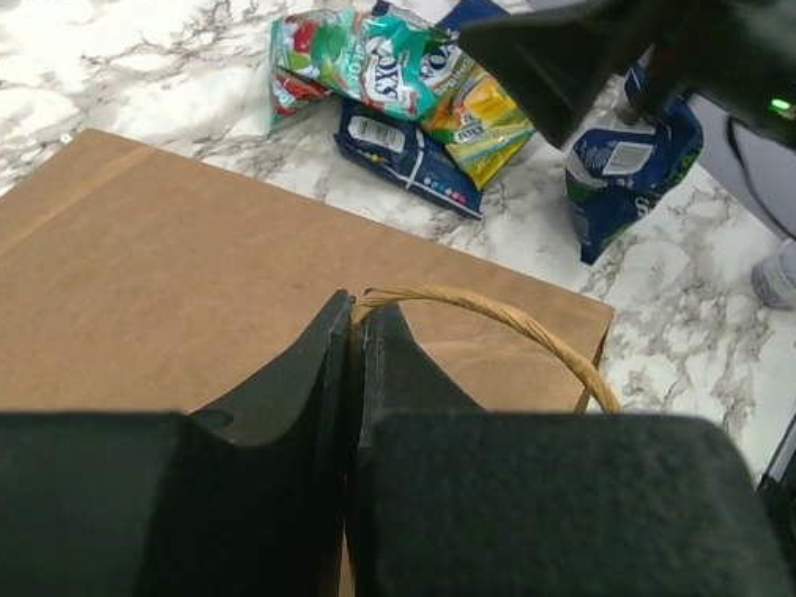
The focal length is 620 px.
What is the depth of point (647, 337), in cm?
53.3
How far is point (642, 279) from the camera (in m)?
0.564
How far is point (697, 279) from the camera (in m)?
0.584
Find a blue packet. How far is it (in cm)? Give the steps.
Pixel: (624, 164)
Edges: (571, 213), (688, 109)
Span in pixels = √((688 - 571)² + (213 - 109)²) = 157 px
True span ≈ 13.2 cm
Depth = focal length · true span / span in pixels = 620 · 13.2 / 157 = 52.1 cm
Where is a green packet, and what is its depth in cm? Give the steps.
Pixel: (364, 57)
Edges: (276, 23), (420, 75)
Span in pixels = √((420 - 276)² + (75 - 23)²) = 153 px
True span ≈ 13.1 cm
Depth = focal length · true span / span in pixels = 620 · 13.1 / 153 = 53.1 cm
